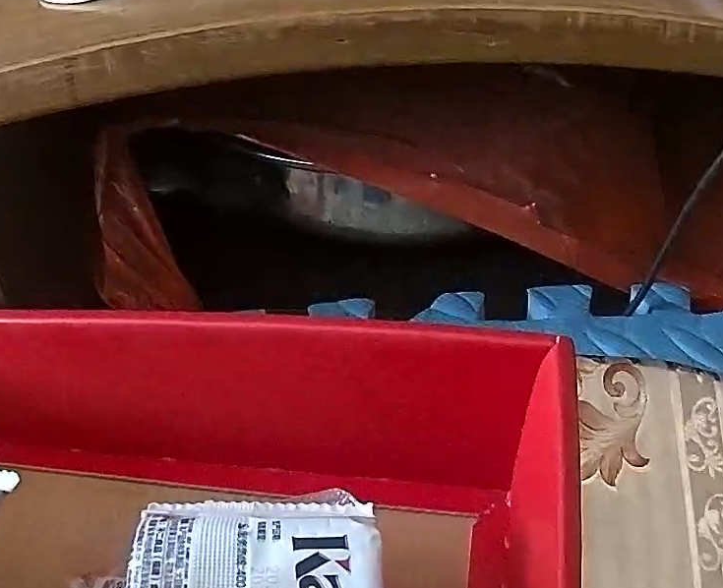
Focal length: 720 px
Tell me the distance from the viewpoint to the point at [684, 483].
21.9 cm
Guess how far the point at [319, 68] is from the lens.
21.0 cm
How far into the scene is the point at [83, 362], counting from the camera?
20.9 cm
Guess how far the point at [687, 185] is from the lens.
38.6 cm
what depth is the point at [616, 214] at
31.5 cm
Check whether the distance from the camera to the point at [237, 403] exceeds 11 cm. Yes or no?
Yes
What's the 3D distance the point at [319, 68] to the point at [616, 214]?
16.5 cm
